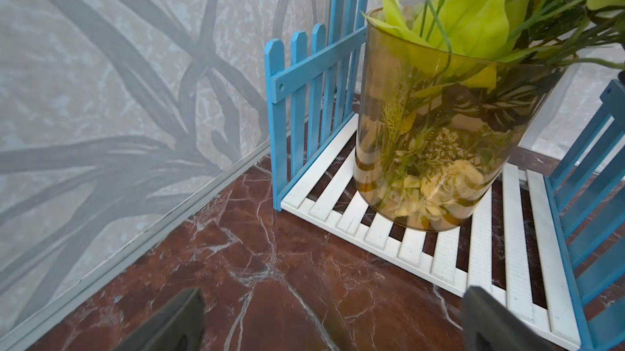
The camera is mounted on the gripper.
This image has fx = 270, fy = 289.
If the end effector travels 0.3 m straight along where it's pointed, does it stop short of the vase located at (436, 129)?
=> no
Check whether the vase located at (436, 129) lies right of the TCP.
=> yes
